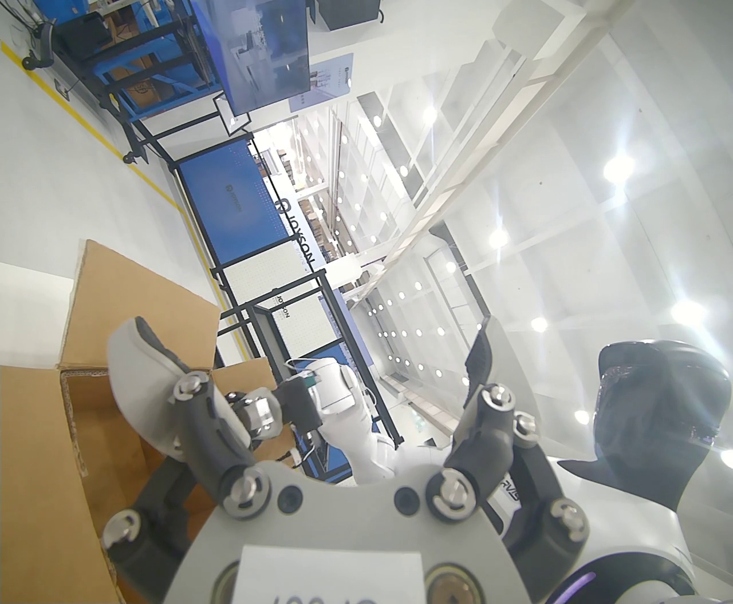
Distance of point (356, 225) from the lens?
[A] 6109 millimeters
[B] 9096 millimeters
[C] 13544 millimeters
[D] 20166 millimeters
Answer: A
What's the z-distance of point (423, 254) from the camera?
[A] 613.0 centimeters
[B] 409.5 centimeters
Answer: A
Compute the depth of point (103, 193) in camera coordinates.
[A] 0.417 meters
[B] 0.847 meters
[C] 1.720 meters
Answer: C
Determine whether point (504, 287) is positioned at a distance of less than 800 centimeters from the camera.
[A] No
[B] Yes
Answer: B
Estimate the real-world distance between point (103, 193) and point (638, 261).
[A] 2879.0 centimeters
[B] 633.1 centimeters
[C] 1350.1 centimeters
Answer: B
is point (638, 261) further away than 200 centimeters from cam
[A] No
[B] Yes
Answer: B
